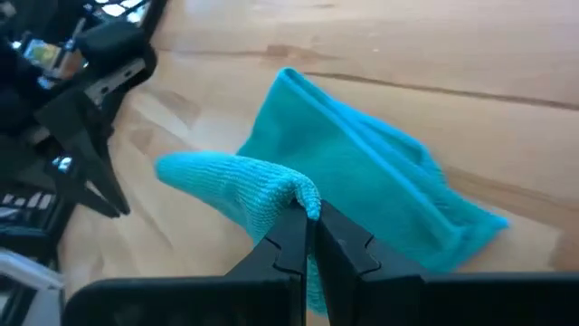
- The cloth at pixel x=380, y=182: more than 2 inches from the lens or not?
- yes
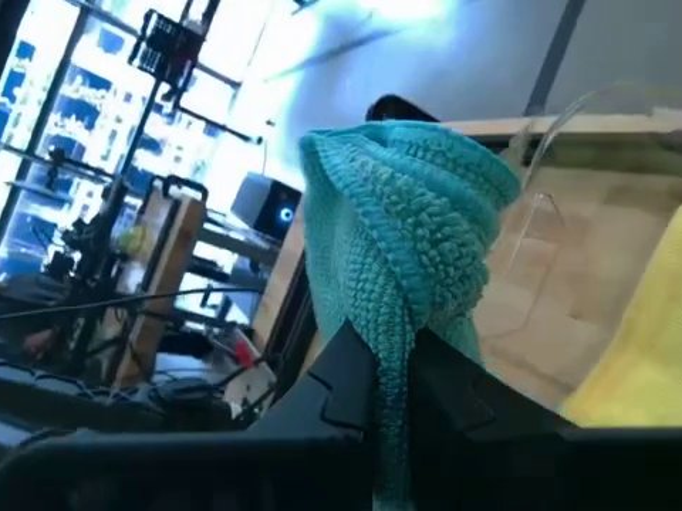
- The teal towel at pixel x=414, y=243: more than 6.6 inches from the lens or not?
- no
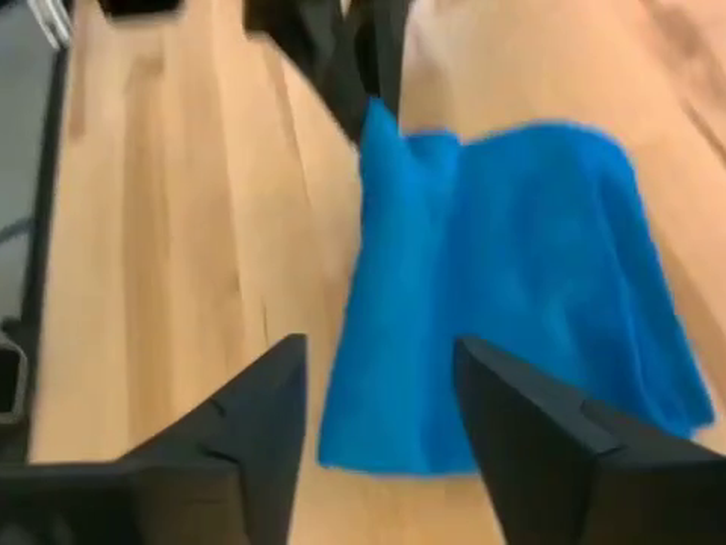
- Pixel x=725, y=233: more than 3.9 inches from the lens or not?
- yes
